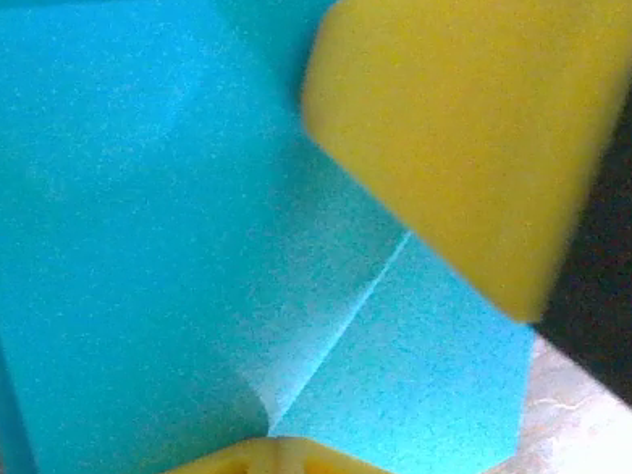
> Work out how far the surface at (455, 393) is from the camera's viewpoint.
121 mm.
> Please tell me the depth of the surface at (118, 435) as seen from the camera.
78 mm.
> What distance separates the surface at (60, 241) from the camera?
66 mm.
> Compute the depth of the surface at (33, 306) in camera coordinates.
66 mm.
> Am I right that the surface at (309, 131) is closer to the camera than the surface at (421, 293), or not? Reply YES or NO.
YES.
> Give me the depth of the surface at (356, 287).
94 mm.
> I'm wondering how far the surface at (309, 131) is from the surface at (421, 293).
41 mm.
